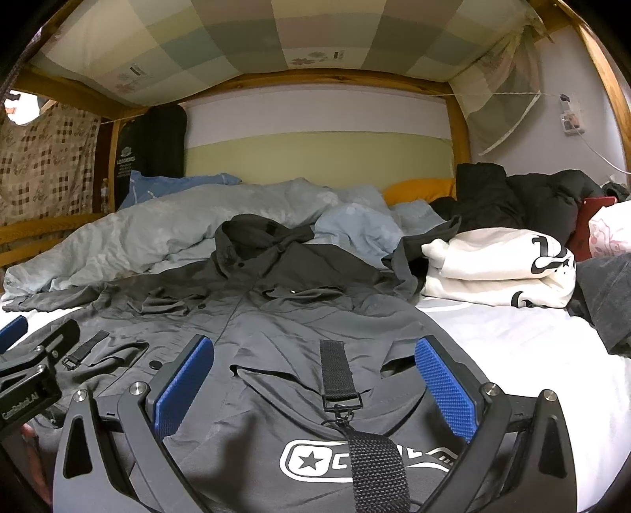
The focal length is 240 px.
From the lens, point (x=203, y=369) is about 3.7 inches away.
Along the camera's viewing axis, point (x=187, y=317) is 12.7 inches out.
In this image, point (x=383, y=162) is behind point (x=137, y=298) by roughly 27.3 inches.
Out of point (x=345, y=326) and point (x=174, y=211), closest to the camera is point (x=345, y=326).
